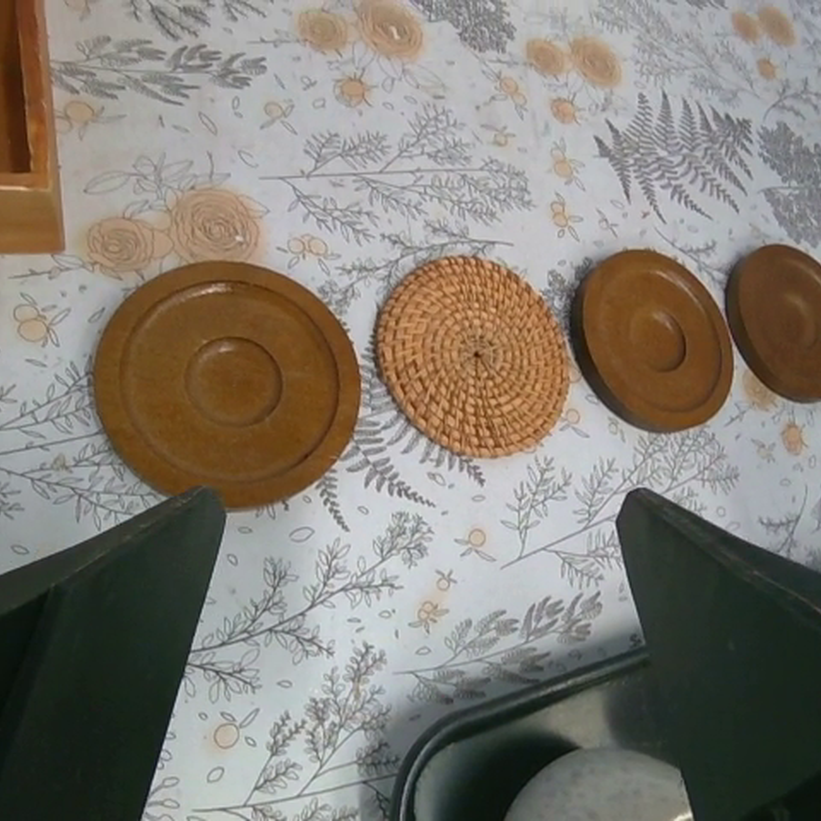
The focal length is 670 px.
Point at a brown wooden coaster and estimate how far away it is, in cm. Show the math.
Position in the image: (228, 368)
Opposite edges: (98, 353), (357, 412)
Size in the image = sqrt((357 - 98)^2 + (412 - 353)^2) = 266 px
Actual size ≈ 10.7 cm
Distance from the camera = focal length * actual size / size in the image = 670 * 10.7 / 266 = 27.0 cm
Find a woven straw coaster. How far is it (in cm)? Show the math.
Position in the image: (471, 342)
Opposite edges: (401, 284), (547, 430)
Size in the image = sqrt((547 - 401)^2 + (430 - 284)^2) = 206 px
Actual size ≈ 10.4 cm
Distance from the camera = focal length * actual size / size in the image = 670 * 10.4 / 206 = 33.8 cm
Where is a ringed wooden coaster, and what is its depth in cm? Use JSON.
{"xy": [791, 315], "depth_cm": 43.8}
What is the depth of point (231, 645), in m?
0.262
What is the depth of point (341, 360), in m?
0.300
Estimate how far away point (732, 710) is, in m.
0.096
